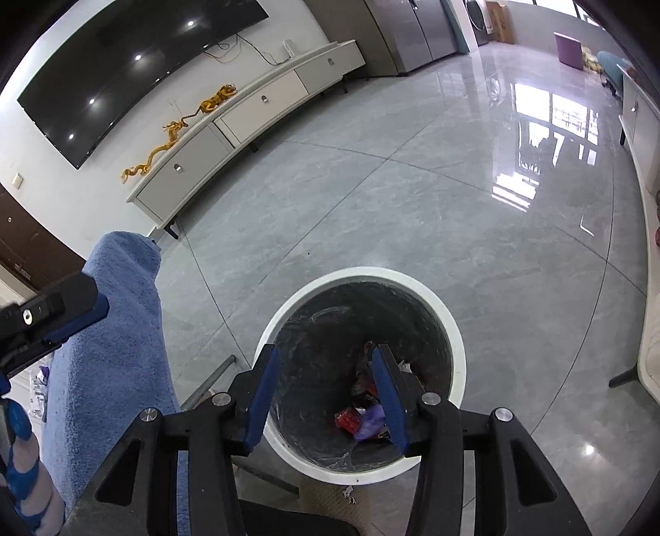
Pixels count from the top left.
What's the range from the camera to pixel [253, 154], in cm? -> Pixel [253, 154] has a depth from the camera of 139.9 centimetres.
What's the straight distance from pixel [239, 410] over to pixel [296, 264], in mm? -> The distance from pixel [239, 410] to pixel [296, 264] is 693 millimetres.
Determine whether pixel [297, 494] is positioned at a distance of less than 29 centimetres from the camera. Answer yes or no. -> no
